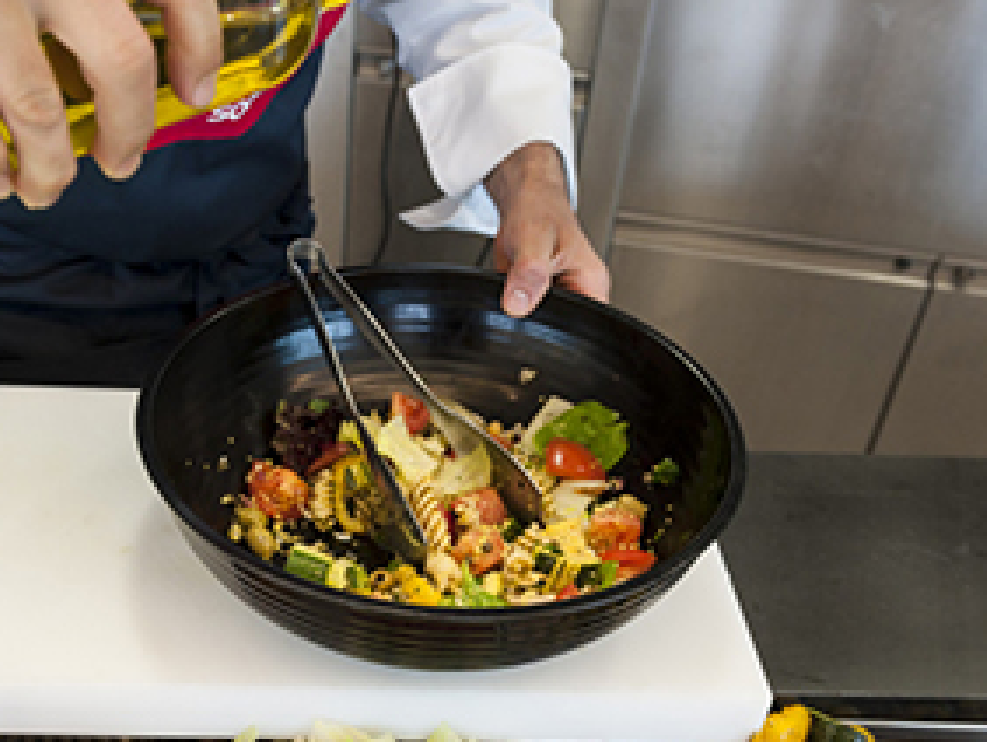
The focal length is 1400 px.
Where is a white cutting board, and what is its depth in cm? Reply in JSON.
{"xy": [92, 610], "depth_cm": 69.6}
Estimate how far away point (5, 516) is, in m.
0.747
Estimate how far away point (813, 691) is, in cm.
74.0
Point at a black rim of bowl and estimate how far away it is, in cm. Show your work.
Pixel: (453, 610)
Edge pixels: (138, 442), (740, 498)
Span in pixels = sqrt((740 - 138)^2 + (498 - 442)^2) = 605 px
True span ≈ 27.3 cm
Depth = focal length * true span / span in pixels = 1400 * 27.3 / 605 = 63.2 cm
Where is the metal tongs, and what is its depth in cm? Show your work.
Pixel: (439, 411)
Edge pixels: (292, 243), (519, 519)
Span in pixels = sqrt((519 - 292)^2 + (519 - 243)^2) = 357 px
True span ≈ 19.6 cm
Depth = focal length * true span / span in pixels = 1400 * 19.6 / 357 = 76.9 cm
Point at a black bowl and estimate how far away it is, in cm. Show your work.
Pixel: (481, 379)
Edge pixels: (138, 428), (740, 463)
Span in pixels = sqrt((740 - 138)^2 + (463 - 428)^2) = 603 px
True span ≈ 33.6 cm
Depth = focal length * true span / span in pixels = 1400 * 33.6 / 603 = 78.0 cm
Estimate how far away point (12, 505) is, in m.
0.755
